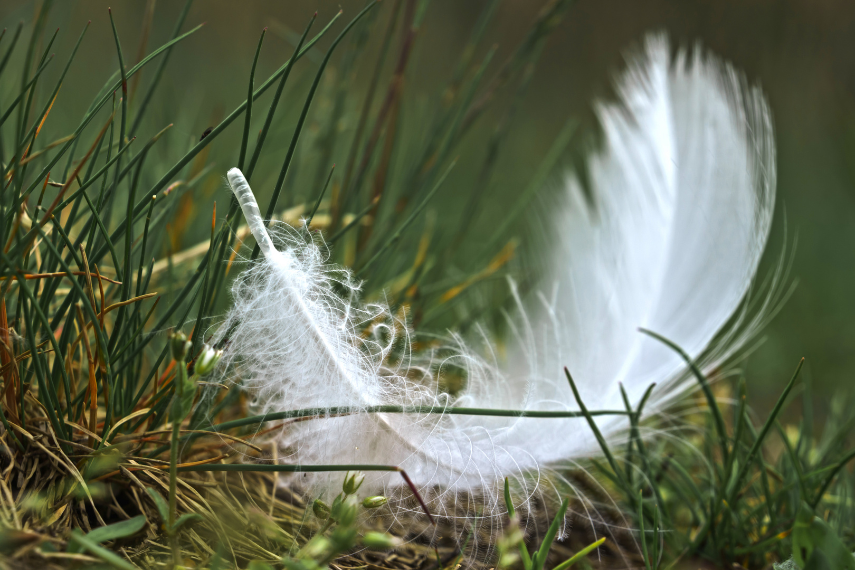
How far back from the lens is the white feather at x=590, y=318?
87 mm
